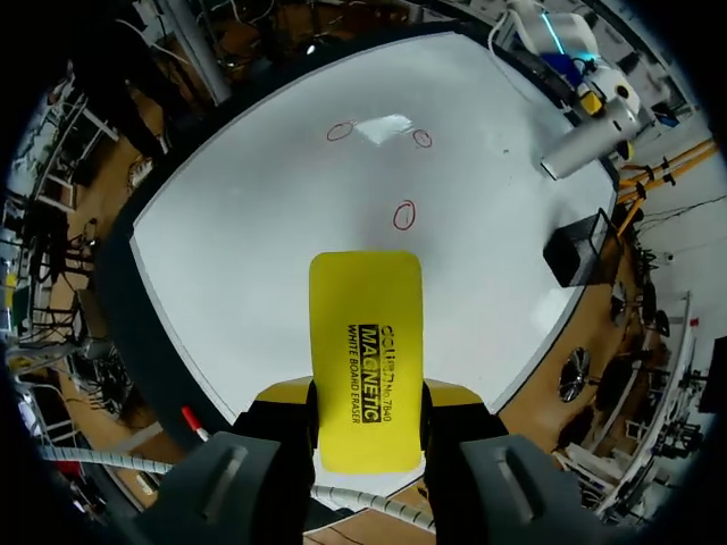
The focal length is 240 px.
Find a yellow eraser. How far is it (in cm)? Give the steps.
Location: (367, 320)
Opposite edges: (312, 362), (422, 362)
Span in pixels = 422 - 312 = 110 px
Actual span ≈ 4.3 cm
Distance from the camera = focal length * actual span / span in pixels = 240 * 4.3 / 110 = 9.4 cm
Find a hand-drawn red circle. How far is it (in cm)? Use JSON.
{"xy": [404, 215], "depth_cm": 27.7}
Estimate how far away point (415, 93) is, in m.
0.300
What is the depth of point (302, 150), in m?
0.280
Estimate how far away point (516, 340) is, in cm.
26.9
